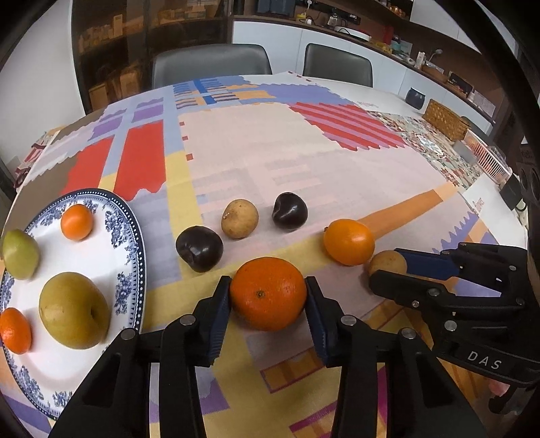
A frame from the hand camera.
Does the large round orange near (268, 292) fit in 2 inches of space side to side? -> yes
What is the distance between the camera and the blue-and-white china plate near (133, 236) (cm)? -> about 12.8 centimetres
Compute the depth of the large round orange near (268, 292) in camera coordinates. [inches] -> about 3.8 inches
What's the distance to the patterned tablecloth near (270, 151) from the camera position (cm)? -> about 22.5 centimetres
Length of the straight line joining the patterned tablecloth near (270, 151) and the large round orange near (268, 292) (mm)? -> about 175 millimetres
